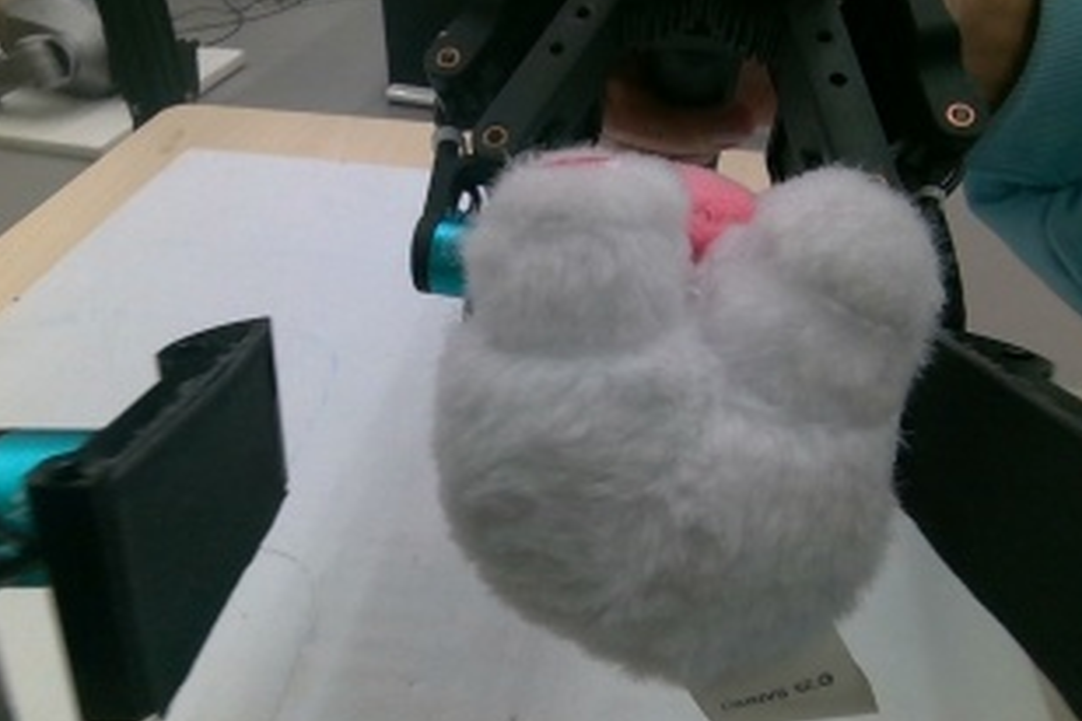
Prompt: Determine the physical width of the plush toy. Round it. Tell me briefly.
Response: Approximately 4 centimeters.

Prompt: depth from camera for the plush toy
Round it. Answer in a sentence.
Response: The depth is 6 centimeters.

